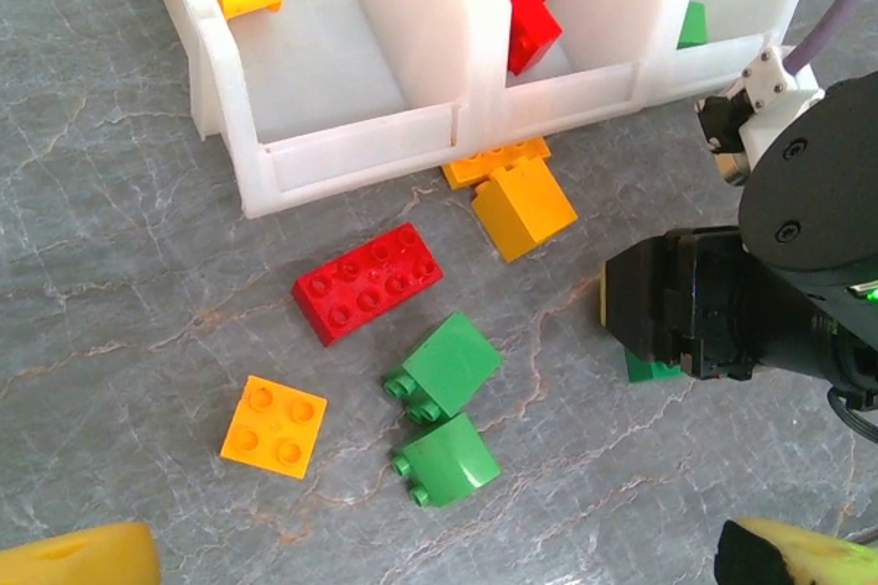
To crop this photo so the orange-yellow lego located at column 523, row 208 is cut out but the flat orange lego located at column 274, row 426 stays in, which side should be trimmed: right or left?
Right
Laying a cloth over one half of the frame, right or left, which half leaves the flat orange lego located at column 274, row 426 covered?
Left
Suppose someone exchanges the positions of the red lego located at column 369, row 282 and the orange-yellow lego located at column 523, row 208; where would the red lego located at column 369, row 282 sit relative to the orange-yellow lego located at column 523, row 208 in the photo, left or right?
Right
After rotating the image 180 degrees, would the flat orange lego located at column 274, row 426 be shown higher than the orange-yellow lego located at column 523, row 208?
Yes
